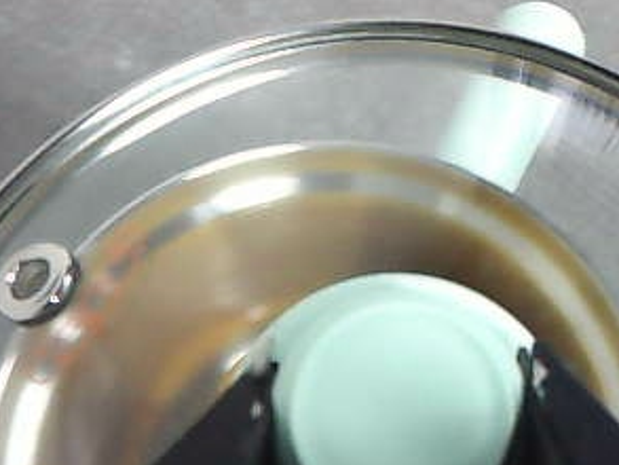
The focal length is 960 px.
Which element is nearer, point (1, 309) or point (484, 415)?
point (484, 415)

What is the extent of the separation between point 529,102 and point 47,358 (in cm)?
9.6

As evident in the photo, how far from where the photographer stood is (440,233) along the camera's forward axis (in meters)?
0.167

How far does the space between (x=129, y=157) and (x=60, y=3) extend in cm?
29.8

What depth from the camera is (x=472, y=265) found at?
164mm

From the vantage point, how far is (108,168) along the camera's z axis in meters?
0.170

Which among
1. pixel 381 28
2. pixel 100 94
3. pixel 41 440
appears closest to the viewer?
pixel 41 440

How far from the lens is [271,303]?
6.34 inches

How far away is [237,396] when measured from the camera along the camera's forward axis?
110 millimetres

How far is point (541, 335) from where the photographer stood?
15.6cm

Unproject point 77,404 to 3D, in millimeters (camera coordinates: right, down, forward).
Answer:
(-36, 27, 158)

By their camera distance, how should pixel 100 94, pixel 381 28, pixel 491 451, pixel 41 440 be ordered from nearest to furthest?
pixel 491 451 < pixel 41 440 < pixel 381 28 < pixel 100 94

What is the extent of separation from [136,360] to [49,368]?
1.3cm

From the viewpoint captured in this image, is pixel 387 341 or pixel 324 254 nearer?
pixel 387 341

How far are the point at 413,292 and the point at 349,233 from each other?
0.054 metres

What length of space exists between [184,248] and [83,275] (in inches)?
0.65

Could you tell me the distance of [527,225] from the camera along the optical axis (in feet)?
0.543

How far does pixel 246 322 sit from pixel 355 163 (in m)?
0.034

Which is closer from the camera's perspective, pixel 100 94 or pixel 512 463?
pixel 512 463

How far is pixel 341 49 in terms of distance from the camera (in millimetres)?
178

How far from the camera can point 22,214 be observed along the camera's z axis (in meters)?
0.165

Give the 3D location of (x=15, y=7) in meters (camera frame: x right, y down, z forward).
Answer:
(-0.132, -0.102, 0.442)

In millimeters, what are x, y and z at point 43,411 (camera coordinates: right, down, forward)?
(-41, 27, 157)
